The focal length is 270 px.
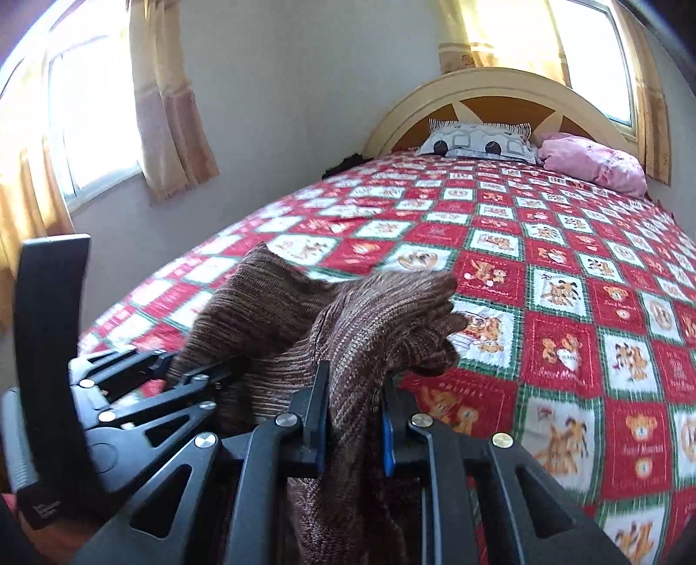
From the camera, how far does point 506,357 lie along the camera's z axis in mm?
199

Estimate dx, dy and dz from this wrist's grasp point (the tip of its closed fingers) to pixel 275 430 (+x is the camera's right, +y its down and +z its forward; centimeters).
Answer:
(-2.3, 0.2, -5.9)

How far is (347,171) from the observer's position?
106.3 centimetres

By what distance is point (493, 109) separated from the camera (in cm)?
104.9

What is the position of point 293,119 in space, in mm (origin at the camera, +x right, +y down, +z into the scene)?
(-406, -1300, 1584)

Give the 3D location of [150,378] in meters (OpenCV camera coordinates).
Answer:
(-0.131, 0.052, 0.133)

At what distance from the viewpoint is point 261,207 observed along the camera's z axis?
156.2 cm

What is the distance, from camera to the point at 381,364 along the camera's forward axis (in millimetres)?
100

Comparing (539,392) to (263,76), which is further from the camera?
(263,76)

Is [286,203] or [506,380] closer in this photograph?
[506,380]

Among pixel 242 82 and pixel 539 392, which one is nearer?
pixel 539 392

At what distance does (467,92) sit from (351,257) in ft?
4.80

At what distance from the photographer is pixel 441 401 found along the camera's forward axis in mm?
182

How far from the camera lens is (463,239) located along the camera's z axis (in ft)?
1.20

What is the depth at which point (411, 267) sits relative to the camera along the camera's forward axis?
32.6cm

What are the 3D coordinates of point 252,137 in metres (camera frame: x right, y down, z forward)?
(-0.606, -1.005, 1.368)

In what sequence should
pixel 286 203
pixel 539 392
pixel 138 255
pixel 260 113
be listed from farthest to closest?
1. pixel 260 113
2. pixel 138 255
3. pixel 286 203
4. pixel 539 392

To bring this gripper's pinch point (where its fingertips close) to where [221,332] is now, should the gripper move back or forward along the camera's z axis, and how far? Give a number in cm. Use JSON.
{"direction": "forward", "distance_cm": 3.2}

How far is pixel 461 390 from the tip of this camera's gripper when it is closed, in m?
0.11

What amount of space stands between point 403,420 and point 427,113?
5.620 feet

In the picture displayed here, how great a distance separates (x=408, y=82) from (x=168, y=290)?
1708mm

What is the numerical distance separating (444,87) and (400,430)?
67.68 inches

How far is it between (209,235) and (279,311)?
1.39 meters

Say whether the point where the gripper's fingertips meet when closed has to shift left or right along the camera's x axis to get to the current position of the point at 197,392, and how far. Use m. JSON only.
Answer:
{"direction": "left", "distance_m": 0.079}

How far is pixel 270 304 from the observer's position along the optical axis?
18.0cm

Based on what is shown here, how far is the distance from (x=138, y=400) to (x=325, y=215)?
1.606 ft

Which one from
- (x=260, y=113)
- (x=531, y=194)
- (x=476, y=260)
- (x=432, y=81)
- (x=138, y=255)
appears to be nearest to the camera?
(x=476, y=260)
